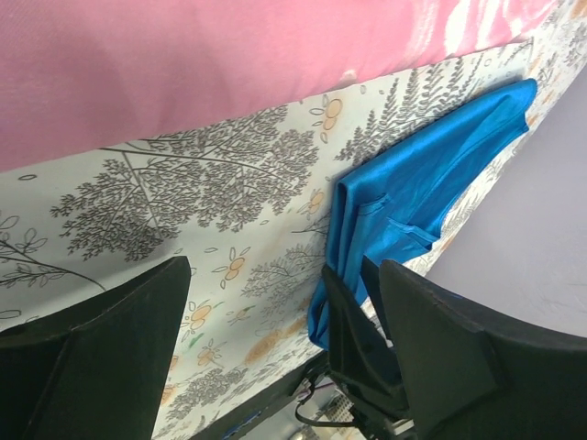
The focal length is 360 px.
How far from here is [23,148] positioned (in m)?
0.079

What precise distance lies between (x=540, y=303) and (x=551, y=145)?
27.2 cm

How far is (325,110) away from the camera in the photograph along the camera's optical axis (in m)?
0.168

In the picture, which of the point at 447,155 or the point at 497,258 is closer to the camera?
the point at 447,155

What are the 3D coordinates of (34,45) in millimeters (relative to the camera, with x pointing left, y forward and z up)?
(47, 67, 34)

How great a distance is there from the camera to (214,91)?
0.098 m

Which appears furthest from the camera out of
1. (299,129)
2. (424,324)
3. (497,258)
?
(497,258)

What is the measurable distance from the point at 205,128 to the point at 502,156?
0.514 metres

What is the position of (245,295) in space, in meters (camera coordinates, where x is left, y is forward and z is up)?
(0.026, 0.231, -0.046)

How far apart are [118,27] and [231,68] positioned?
31 millimetres

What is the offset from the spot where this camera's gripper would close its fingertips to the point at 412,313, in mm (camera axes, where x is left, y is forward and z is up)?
(-40, -39, -10)

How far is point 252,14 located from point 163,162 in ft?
0.186

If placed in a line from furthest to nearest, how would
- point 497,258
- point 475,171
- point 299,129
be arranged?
point 497,258, point 475,171, point 299,129

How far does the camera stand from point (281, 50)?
0.107 meters

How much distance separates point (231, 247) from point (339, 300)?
112 millimetres

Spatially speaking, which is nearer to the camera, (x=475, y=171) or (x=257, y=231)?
(x=257, y=231)

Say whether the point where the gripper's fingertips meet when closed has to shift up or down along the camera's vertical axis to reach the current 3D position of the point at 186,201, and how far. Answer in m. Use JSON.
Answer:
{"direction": "up", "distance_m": 0.027}

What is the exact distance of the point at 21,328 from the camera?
0.075 m

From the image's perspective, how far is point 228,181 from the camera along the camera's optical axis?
0.153 meters

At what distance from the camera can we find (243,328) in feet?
0.854

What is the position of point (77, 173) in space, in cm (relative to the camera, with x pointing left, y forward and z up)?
(6.2, 10.6, 1.5)

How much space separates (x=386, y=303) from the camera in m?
0.139

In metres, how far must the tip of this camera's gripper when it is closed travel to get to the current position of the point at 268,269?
0.081

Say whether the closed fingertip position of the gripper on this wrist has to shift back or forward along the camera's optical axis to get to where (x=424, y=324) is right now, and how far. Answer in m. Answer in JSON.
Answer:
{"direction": "back", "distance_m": 0.048}

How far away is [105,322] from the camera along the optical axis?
8.2cm

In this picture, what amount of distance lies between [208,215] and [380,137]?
122 mm

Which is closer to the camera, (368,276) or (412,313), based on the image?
(412,313)
